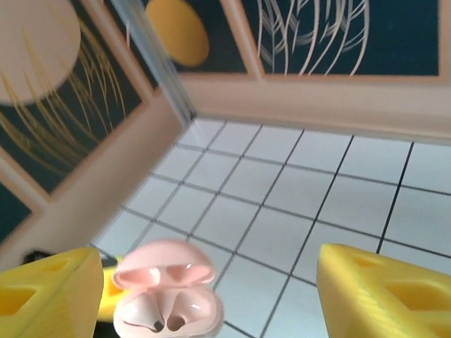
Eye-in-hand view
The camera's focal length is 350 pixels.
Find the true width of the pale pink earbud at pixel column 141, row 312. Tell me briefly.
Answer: Just about 1.6 cm.
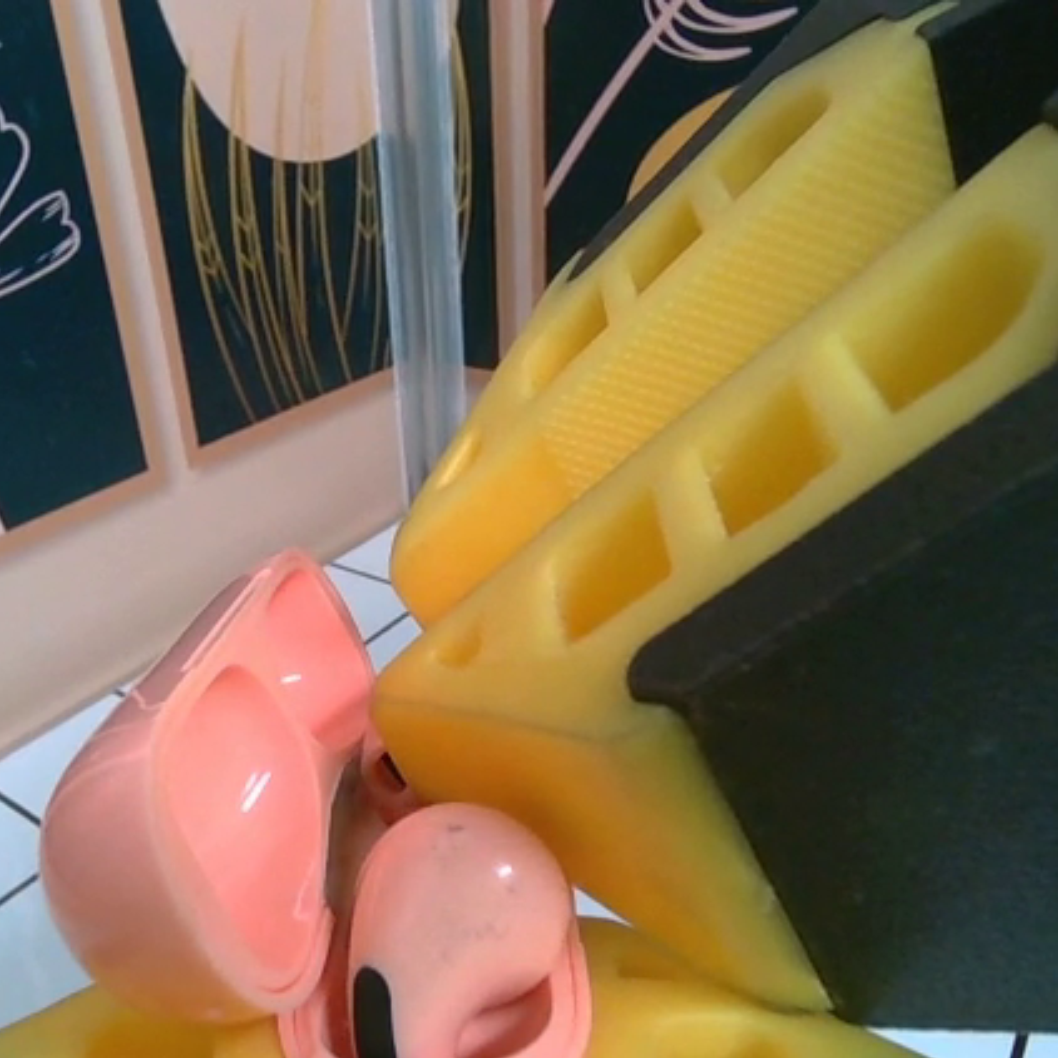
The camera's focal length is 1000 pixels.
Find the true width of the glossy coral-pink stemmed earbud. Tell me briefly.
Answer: Just about 1.5 cm.
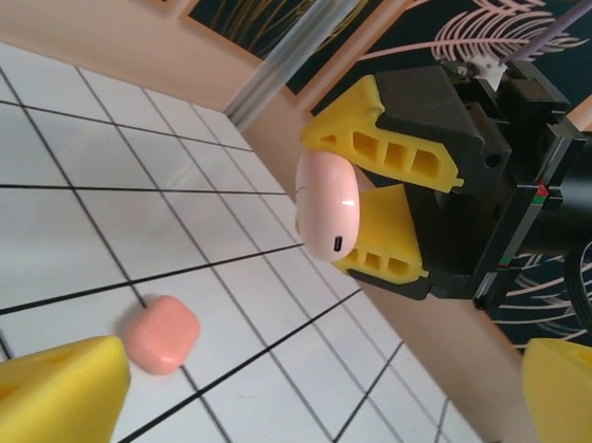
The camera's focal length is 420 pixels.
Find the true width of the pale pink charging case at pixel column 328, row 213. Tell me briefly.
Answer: Just about 2.5 cm.
